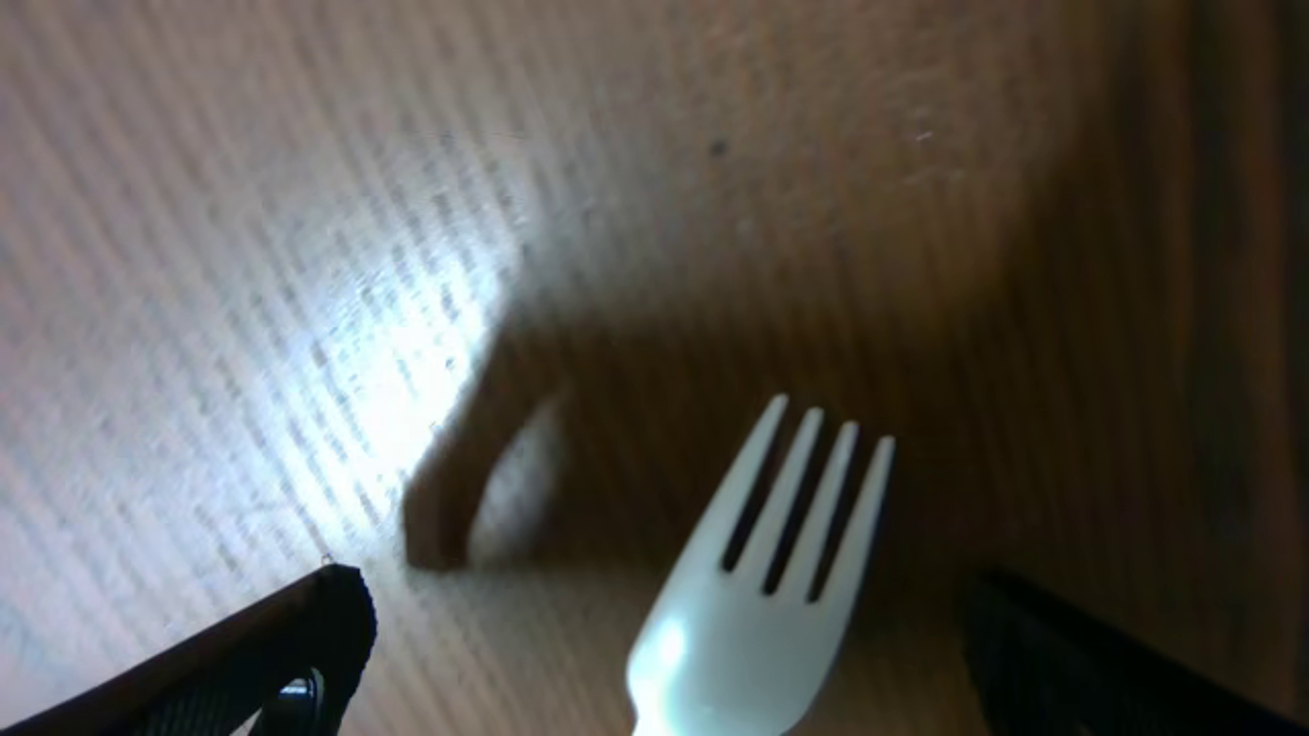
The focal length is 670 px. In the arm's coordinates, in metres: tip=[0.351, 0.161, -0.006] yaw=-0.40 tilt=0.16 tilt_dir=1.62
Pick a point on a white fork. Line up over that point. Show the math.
White fork: at (733, 651)
Spot straight below the gripper: (653, 604)
Error right in the image ≈ 0.011 m
Error up in the image ≈ -0.004 m
Image right, in the arm's axes = (cos(yaw), sin(yaw)) = (cos(-0.40), sin(-0.40)) = (0.921, -0.389)
Image up, in the arm's axes = (-sin(yaw), cos(yaw)) = (0.389, 0.921)
Move = error right × image right + error up × image up = 0.011 × (0.921, -0.389) + (-0.004) × (0.389, 0.921) = (0.009, -0.008) m
Goal = tip + move = (0.351, 0.161) + (0.009, -0.008) = (0.360, 0.153) m
Distance to move = √(0.009² + (-0.008)²) = 0.012 m
Lined up already (within 0.02 m)? 0.012 < 0.02, so yes
